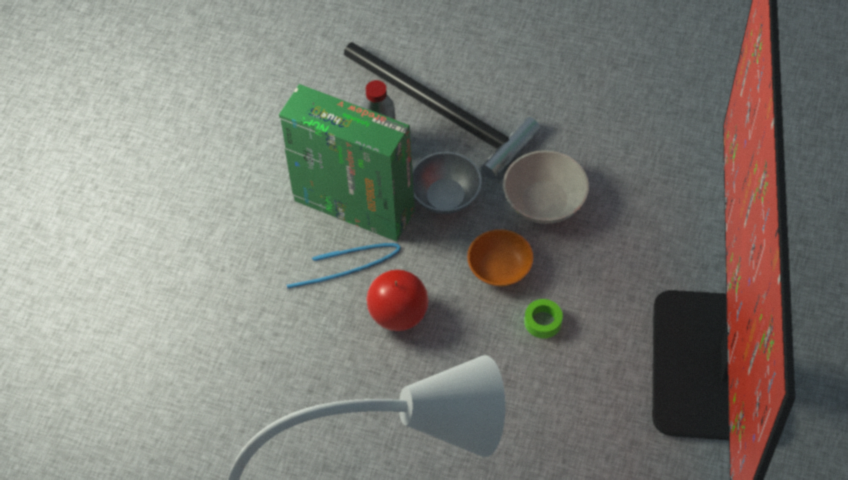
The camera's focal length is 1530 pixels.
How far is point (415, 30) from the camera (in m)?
2.389
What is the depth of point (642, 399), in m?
2.033
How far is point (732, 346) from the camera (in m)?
1.874
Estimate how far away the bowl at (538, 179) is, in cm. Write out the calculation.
Actual size ≈ 11.2 cm
Edge pixels: (518, 158), (572, 213)
Size in pixels = √((572 - 518)² + (213 - 158)²) = 77 px
Distance = focal length × actual size / size in pixels = 1530 × 11.2 / 77 = 222.5 cm
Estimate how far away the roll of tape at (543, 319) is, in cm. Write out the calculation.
Actual size ≈ 5.5 cm
Edge pixels: (543, 299), (543, 337)
Size in pixels = 337 - 299 = 38 px
Distance = focal length × actual size / size in pixels = 1530 × 5.5 / 38 = 221.4 cm
